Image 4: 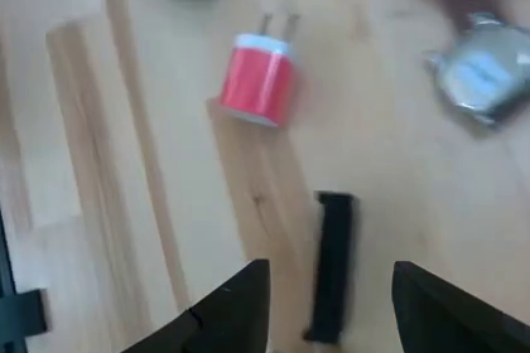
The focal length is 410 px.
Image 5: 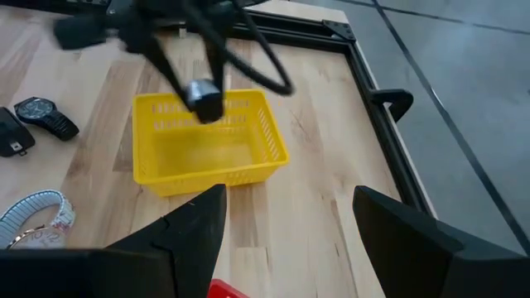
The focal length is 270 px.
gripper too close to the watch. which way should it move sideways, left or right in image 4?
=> left
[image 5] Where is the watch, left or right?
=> left
